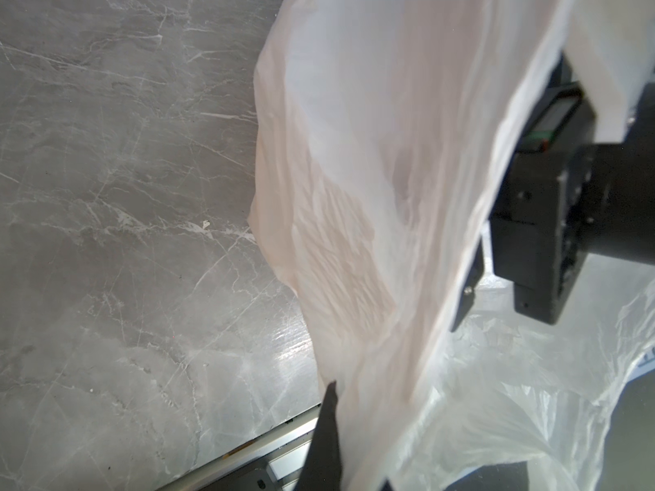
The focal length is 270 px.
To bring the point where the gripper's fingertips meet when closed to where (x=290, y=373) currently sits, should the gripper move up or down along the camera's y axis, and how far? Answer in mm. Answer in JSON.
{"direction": "down", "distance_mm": 68}

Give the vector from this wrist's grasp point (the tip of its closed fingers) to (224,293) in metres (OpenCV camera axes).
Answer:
(-0.101, -0.007, 0.170)

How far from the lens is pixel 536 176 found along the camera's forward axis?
77 millimetres

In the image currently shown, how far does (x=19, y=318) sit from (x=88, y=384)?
8.1cm

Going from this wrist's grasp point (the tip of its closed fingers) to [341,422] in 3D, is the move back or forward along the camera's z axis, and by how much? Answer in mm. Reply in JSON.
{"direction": "back", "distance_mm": 20}

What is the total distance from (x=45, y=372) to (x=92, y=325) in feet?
0.197

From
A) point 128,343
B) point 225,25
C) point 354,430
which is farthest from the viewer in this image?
point 128,343

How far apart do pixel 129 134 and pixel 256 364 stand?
0.226 meters

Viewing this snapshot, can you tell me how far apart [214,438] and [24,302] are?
0.676 ft

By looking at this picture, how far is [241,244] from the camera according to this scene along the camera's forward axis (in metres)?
0.262

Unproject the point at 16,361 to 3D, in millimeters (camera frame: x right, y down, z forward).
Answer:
(-282, 99, 268)

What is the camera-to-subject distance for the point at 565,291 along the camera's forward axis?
9.8 cm

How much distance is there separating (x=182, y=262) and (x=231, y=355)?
0.094 metres

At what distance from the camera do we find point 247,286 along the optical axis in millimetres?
266

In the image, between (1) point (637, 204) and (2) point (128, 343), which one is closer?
(1) point (637, 204)

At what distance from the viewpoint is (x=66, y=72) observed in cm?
24.5

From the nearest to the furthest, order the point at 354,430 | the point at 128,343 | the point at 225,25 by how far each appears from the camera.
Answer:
1. the point at 354,430
2. the point at 225,25
3. the point at 128,343

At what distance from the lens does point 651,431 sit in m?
0.291

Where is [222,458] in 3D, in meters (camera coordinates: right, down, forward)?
(-0.103, 0.198, 0.283)

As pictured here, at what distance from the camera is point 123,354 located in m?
0.270

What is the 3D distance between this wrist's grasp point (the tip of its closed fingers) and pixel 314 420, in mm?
219

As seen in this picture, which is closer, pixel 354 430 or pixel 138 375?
pixel 354 430

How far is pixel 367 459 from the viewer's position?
6.6 cm

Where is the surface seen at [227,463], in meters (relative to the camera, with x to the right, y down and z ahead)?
(-0.099, 0.203, 0.284)

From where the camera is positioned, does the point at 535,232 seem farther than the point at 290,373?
No

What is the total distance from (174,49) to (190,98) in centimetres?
4.0

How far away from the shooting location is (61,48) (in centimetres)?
24.3
